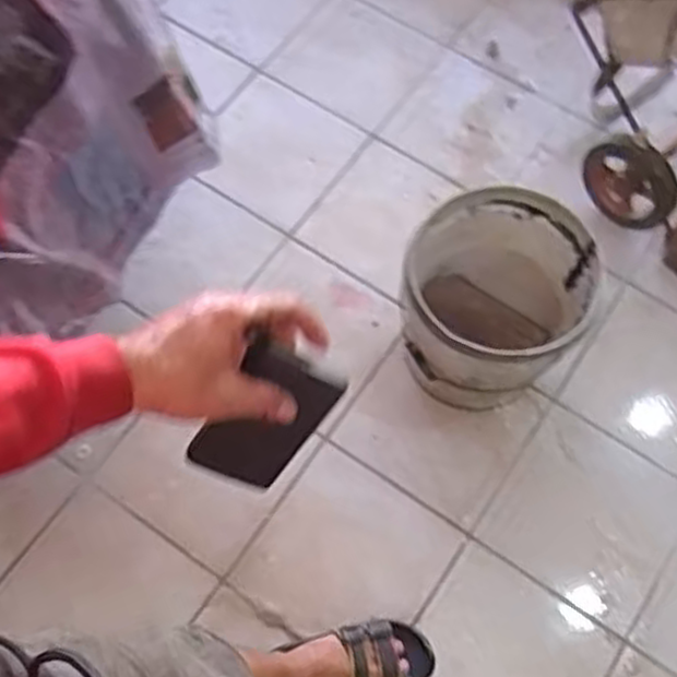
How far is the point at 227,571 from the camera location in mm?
1366

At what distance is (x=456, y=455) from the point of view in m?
1.446

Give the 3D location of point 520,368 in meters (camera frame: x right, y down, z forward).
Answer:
(0.274, 0.045, 1.251)

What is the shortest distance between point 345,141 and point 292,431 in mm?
1188

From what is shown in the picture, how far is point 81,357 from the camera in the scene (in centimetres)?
49.3

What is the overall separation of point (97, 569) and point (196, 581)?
0.538 ft

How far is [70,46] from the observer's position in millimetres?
947

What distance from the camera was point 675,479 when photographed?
1.415m

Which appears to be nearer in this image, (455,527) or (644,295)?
(455,527)

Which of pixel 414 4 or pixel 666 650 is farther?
pixel 414 4

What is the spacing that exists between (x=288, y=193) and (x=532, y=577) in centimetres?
83.8

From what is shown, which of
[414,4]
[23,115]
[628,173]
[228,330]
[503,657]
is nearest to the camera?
[228,330]

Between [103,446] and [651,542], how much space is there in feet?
3.086

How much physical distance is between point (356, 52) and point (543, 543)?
1092 millimetres

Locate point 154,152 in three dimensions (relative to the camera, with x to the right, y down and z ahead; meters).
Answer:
(-0.268, -0.271, 1.210)

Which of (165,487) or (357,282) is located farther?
(357,282)

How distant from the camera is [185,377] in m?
0.515

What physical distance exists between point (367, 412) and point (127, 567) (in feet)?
1.583

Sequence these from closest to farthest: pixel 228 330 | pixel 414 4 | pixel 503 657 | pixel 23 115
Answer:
pixel 228 330 → pixel 23 115 → pixel 503 657 → pixel 414 4

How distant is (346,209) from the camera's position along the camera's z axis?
5.316 feet

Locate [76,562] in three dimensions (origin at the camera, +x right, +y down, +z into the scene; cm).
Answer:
(-43.2, 37.0, 136.4)

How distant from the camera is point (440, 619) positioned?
4.368 feet

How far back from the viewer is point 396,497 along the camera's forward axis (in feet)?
4.635
